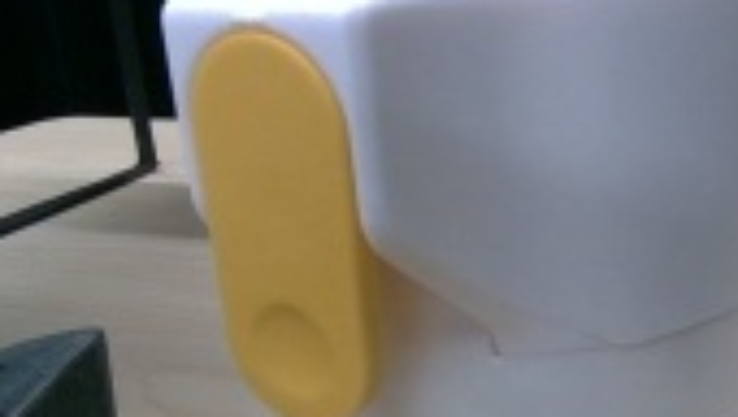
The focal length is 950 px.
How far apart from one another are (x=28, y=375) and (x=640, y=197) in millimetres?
67

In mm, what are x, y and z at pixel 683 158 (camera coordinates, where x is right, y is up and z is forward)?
(37, 6, 107)

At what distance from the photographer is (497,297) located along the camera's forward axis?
4.29 inches

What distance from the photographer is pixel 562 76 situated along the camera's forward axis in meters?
0.100

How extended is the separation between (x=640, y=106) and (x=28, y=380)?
2.66 inches

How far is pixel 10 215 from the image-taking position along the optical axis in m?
0.649

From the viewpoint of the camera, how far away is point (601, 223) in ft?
0.351

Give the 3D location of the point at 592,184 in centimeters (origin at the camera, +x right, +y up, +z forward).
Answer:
(2.5, 0.3, 10.5)

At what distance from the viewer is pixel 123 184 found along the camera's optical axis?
2.387 ft

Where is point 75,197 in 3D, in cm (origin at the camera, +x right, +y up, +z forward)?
(-19.9, 0.6, 68.6)

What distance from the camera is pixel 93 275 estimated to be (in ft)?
1.774

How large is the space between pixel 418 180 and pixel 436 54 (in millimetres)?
14

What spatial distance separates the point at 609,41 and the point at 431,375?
0.046 metres

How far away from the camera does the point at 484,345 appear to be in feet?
0.370

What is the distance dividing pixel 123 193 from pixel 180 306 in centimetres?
23.1

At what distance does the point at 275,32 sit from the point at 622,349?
5.5 centimetres

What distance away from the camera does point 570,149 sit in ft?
0.338

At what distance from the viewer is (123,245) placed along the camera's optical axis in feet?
1.942
